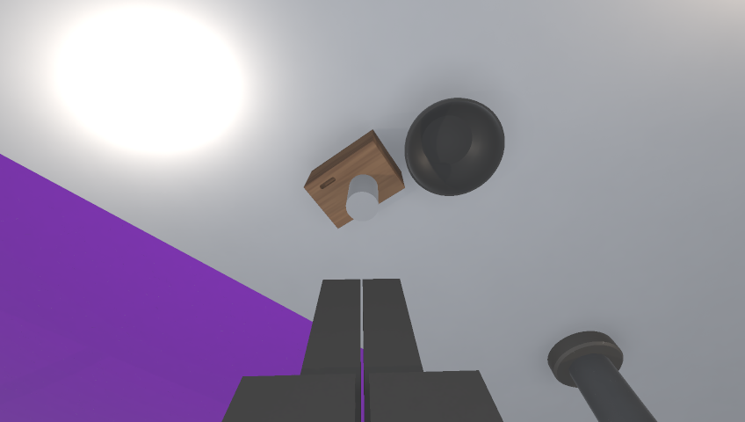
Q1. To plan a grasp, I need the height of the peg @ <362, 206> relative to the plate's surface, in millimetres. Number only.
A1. 39

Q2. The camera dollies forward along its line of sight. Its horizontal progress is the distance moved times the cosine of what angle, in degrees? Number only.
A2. 64

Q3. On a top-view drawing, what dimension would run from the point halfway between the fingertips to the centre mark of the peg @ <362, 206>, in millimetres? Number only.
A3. 31

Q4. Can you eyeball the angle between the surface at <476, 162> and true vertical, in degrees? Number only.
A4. 41

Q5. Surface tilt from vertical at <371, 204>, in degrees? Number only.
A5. 90

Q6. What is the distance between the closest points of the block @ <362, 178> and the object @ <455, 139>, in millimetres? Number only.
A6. 10

